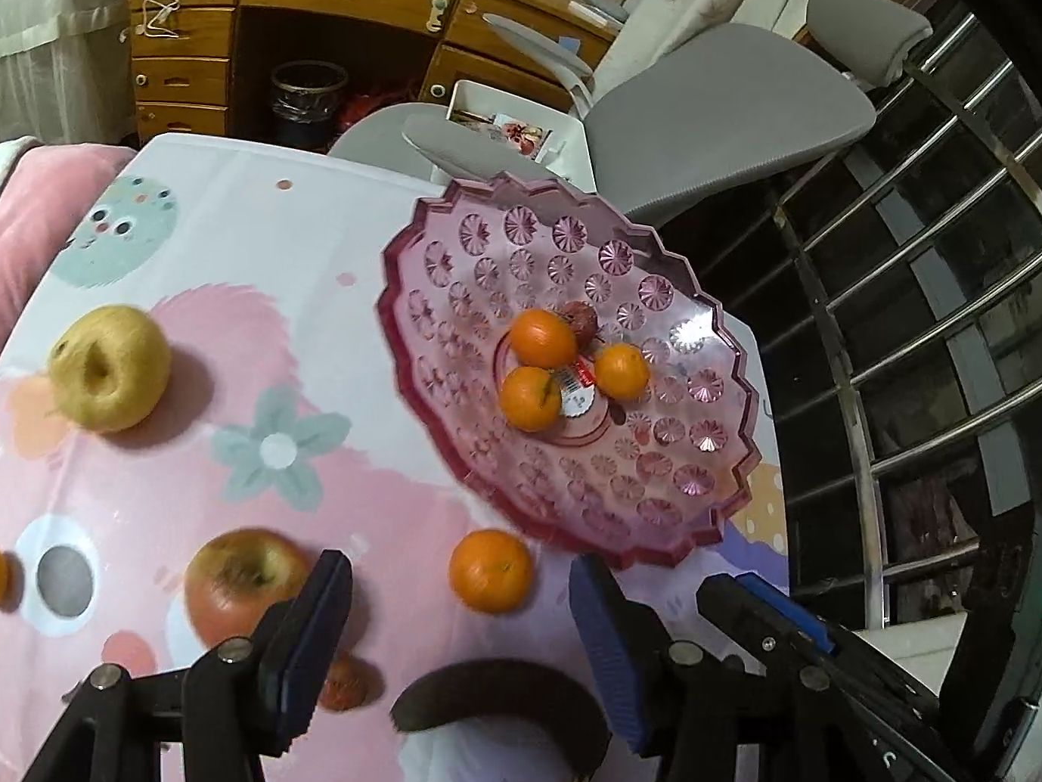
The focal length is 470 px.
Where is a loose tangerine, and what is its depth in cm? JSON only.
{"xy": [492, 571], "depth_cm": 22.6}
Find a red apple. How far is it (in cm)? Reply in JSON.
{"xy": [243, 588], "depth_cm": 16.8}
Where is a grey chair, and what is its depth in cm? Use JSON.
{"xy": [723, 113], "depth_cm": 39.5}
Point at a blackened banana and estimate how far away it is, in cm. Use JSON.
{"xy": [511, 696], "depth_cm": 22.7}
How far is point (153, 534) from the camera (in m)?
0.207
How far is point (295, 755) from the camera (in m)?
0.191
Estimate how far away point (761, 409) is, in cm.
40.0
